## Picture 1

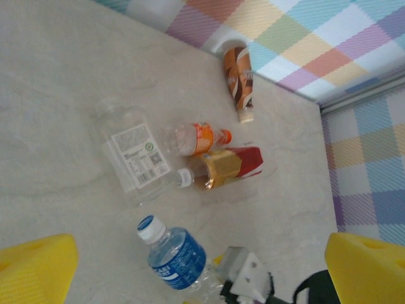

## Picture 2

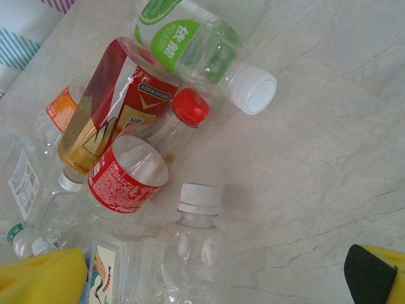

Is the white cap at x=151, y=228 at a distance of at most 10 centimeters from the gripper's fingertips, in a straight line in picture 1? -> no
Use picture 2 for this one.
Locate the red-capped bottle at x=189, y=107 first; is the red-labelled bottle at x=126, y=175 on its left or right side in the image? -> left
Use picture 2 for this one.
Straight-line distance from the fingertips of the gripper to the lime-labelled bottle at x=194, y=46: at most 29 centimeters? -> yes
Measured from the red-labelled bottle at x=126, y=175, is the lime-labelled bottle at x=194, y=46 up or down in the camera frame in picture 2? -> up
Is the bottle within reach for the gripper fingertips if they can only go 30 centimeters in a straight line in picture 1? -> yes
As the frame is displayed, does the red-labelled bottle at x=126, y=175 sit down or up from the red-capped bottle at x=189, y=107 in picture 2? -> down
